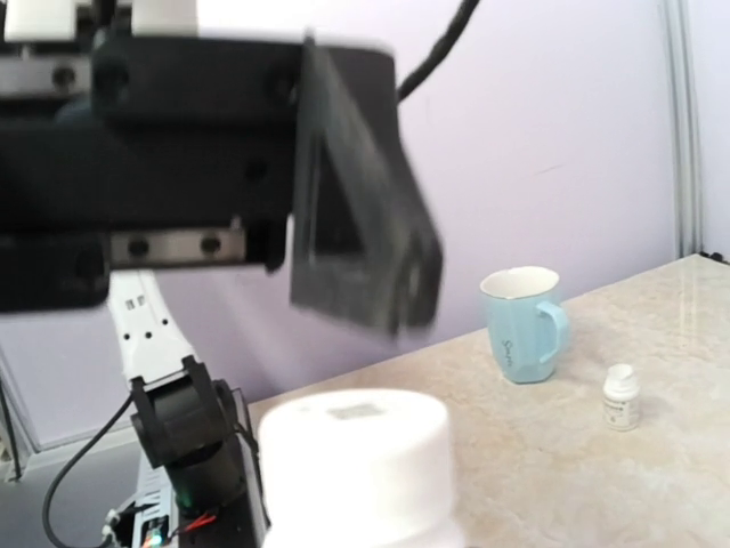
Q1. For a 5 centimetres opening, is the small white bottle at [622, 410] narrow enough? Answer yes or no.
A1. Yes

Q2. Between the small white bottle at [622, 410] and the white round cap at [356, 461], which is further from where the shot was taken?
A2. small white bottle

